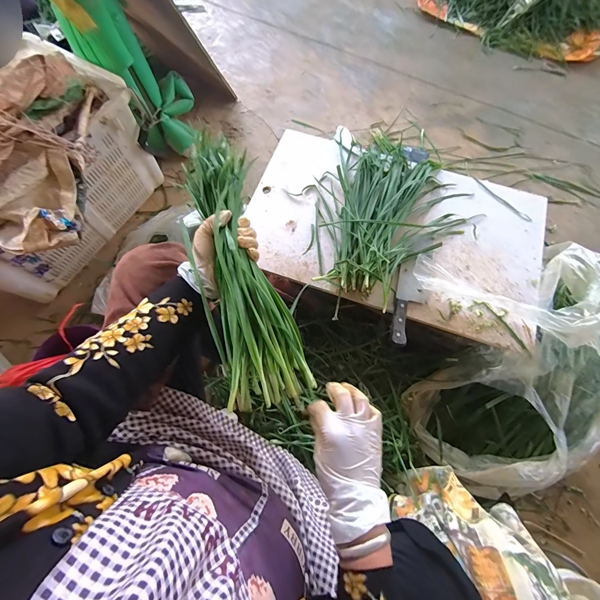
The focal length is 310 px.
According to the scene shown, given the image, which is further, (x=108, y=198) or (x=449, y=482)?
(x=108, y=198)

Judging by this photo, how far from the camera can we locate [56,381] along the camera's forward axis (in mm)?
338

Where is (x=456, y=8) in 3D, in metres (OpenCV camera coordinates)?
(0.729, -1.358, 1.430)

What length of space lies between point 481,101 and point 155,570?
67.20 inches

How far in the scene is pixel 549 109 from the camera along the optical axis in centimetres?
125.9

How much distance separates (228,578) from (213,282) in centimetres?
33.5

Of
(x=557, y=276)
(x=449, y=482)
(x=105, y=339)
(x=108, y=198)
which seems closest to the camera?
(x=105, y=339)

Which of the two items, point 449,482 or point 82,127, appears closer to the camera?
point 449,482

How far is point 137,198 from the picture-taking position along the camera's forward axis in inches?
40.83

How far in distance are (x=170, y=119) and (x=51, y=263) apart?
63.0cm

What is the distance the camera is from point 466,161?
1157 millimetres

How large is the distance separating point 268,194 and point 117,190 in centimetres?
54.0

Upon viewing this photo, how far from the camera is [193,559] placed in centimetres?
23.2

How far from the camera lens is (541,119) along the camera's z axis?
1239 mm

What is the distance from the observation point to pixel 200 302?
44.5 cm

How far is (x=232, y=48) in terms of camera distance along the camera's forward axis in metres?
1.393

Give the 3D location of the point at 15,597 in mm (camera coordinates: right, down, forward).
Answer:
(-156, 163, 168)

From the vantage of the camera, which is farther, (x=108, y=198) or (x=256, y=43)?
(x=256, y=43)

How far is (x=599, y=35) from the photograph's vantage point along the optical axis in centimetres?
131.1

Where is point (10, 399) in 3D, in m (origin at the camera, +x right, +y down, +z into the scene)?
(-0.275, 0.095, 0.292)

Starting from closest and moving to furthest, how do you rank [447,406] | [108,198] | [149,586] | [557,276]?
1. [149,586]
2. [557,276]
3. [447,406]
4. [108,198]

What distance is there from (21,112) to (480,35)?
69.85 inches

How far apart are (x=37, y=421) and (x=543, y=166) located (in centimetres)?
157.2
